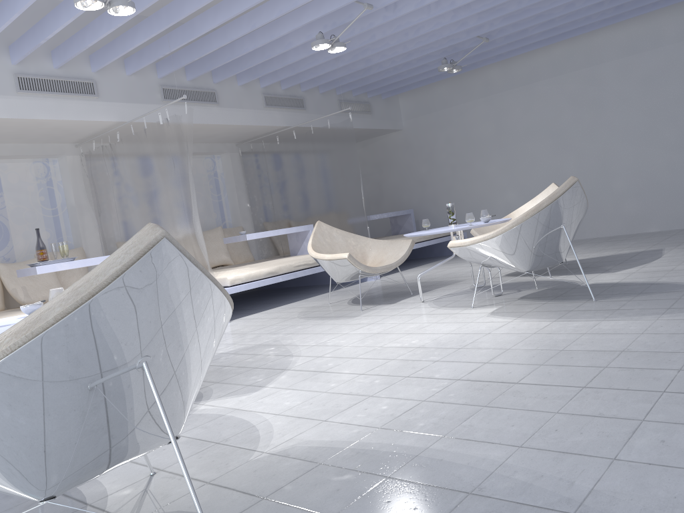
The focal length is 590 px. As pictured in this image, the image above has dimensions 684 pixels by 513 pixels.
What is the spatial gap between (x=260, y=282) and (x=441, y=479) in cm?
407

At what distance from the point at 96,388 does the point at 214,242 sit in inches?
249

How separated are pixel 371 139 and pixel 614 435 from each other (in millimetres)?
8422

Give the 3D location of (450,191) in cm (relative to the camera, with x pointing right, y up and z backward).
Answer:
(163, 98, -891)

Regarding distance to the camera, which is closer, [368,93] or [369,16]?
[369,16]

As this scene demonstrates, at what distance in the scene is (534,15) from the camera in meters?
6.27

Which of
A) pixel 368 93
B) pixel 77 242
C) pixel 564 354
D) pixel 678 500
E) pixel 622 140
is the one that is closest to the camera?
pixel 678 500

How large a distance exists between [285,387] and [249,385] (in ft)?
0.79

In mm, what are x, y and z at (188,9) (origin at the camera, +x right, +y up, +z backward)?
(-1157, 1867, -4469)

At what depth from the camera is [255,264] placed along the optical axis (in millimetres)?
6435

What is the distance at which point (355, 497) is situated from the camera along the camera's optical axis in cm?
151

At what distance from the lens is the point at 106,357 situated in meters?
1.20

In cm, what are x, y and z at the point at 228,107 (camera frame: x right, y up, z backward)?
(-128, 168, -667)

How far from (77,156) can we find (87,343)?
583cm

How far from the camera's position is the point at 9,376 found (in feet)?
3.57

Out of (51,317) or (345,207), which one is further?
(345,207)

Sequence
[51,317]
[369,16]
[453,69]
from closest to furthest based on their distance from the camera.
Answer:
[51,317] < [369,16] < [453,69]

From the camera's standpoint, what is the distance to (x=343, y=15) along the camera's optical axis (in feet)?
17.3

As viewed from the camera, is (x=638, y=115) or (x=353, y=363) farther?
(x=638, y=115)

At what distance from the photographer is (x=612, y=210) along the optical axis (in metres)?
7.46

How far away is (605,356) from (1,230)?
18.7 feet

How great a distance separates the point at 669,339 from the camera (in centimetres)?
247

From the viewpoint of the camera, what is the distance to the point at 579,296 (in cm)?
375
